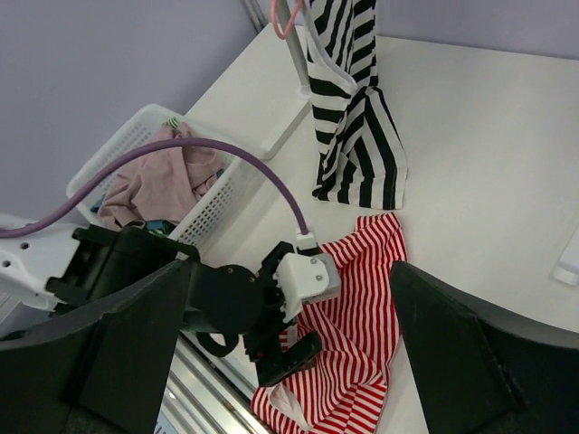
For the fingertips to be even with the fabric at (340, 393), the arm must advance 3.1cm.
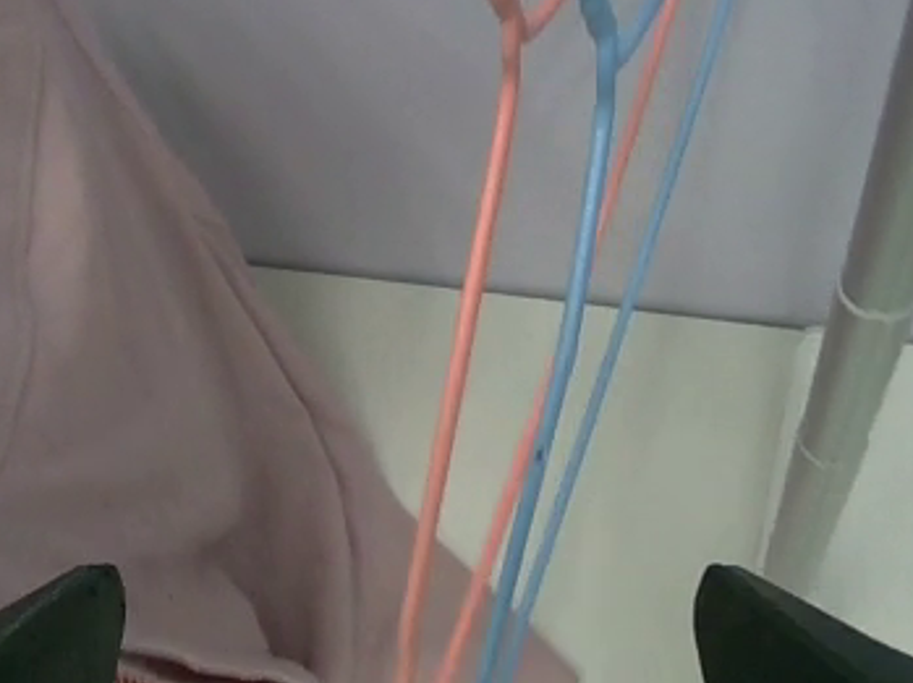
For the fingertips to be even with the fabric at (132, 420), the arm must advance 18.2cm.
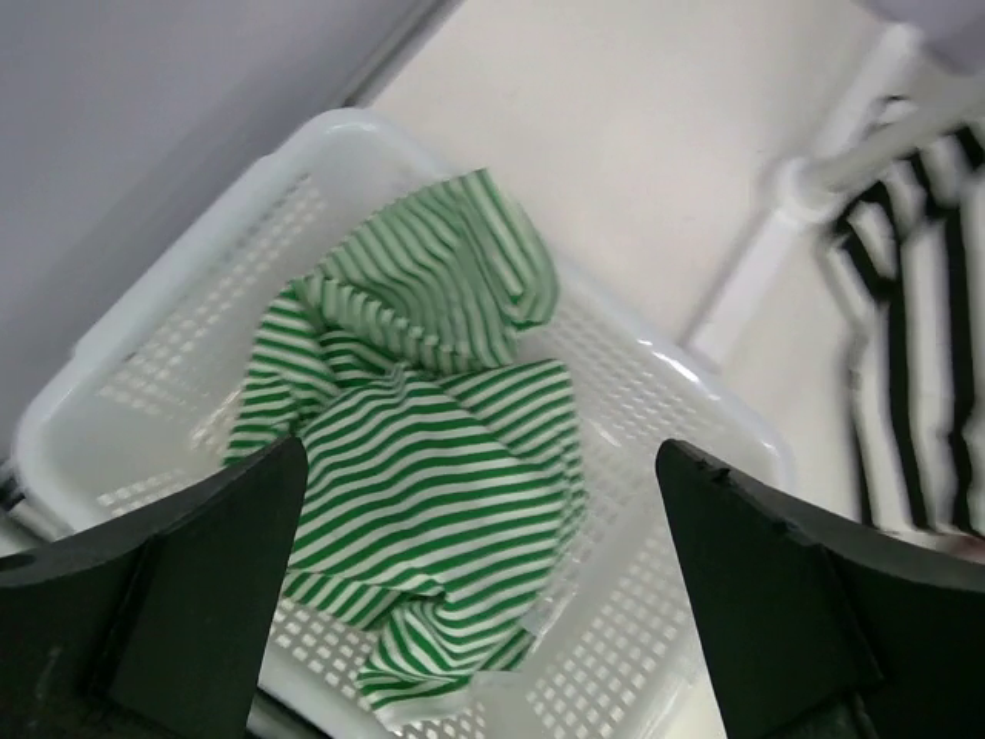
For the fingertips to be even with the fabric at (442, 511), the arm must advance 6.0cm.
